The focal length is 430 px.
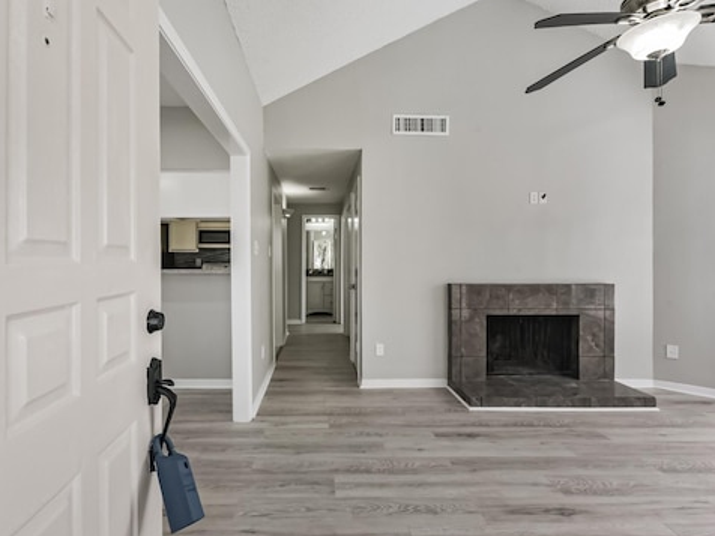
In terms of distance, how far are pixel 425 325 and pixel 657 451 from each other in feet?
6.24

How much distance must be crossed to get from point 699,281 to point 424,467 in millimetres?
3283

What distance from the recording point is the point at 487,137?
4.24 metres

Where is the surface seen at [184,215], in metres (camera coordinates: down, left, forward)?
(-0.48, 1.59, 3.83)

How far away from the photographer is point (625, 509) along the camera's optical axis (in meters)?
2.22

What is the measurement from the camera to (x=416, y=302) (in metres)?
4.24

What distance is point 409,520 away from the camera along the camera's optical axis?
2041 mm

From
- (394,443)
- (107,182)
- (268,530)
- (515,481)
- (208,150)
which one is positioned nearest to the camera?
(107,182)

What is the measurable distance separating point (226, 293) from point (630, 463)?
10.6 feet

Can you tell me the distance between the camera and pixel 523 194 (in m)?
4.28

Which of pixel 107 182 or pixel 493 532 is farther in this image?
pixel 493 532

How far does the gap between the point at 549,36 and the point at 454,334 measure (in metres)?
2.95

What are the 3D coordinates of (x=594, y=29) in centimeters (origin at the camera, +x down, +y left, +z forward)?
(-223, -218, 422)

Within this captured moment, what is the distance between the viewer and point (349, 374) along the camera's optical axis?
472cm

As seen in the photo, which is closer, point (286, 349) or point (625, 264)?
point (625, 264)

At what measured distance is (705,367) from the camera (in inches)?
164

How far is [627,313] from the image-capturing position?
4.37 m

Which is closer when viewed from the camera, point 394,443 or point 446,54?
point 394,443

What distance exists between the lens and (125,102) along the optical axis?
3.04 feet

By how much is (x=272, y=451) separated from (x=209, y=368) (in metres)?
1.56

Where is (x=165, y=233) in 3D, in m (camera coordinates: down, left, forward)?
(-0.34, 1.86, 4.06)

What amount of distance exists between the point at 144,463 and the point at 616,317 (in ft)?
14.6

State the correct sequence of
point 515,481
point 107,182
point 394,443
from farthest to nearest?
1. point 394,443
2. point 515,481
3. point 107,182
